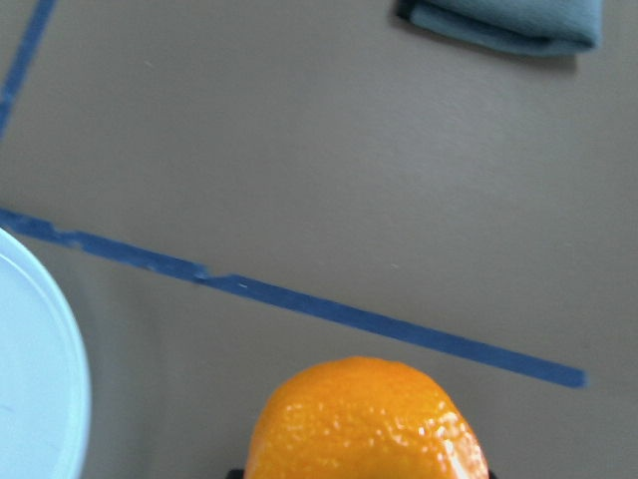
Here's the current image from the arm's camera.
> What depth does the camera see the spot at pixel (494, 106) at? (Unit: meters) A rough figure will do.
It's 0.26 meters away.
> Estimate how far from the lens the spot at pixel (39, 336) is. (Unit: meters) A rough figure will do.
Maybe 0.22 meters.
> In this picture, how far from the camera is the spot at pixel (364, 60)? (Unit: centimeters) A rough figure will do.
26 centimeters, roughly.
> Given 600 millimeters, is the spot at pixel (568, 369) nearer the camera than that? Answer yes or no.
Yes
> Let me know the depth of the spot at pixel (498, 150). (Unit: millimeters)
Maybe 253 millimeters.
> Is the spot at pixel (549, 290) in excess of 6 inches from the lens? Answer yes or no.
Yes
